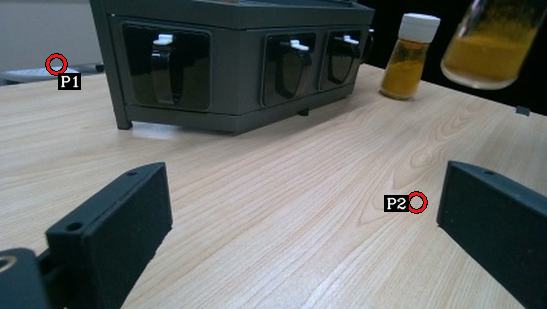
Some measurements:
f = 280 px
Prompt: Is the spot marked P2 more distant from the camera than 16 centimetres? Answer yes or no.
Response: Yes

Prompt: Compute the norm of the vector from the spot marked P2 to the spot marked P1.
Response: Approximately 158.0 centimetres.

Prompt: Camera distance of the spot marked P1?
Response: 127.1 centimetres.

